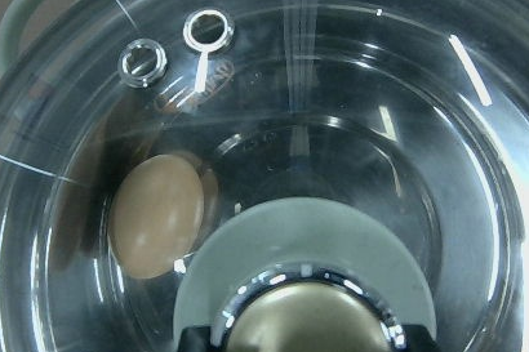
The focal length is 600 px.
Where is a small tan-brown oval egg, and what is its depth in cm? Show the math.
Position in the image: (156, 213)
Edge pixels: (156, 156), (156, 276)
Span in pixels = 276 - 156 = 120 px
Physical span ~ 5.4 cm
Depth = focal length * physical span / span in pixels = 600 * 5.4 / 120 = 27.0 cm
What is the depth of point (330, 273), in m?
0.138
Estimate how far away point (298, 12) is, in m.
0.214
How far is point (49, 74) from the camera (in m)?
0.201
